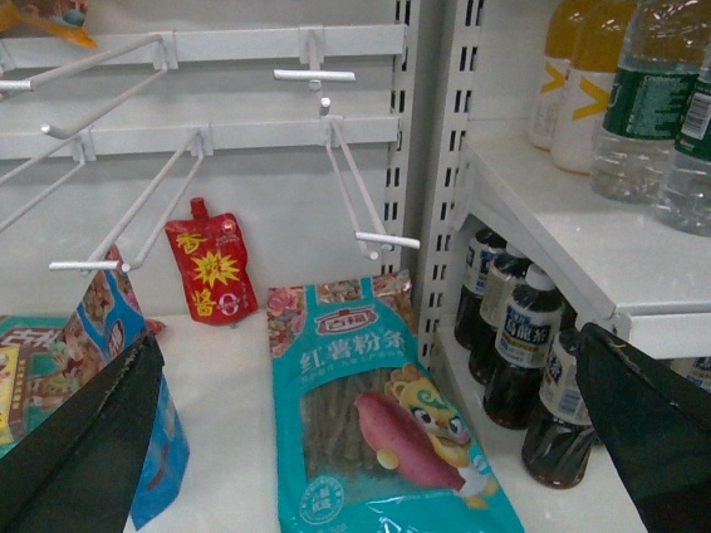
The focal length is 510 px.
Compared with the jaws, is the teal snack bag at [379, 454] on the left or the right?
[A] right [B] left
A
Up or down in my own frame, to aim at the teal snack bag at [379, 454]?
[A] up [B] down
B
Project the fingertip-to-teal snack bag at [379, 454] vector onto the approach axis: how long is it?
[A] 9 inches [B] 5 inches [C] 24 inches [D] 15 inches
A
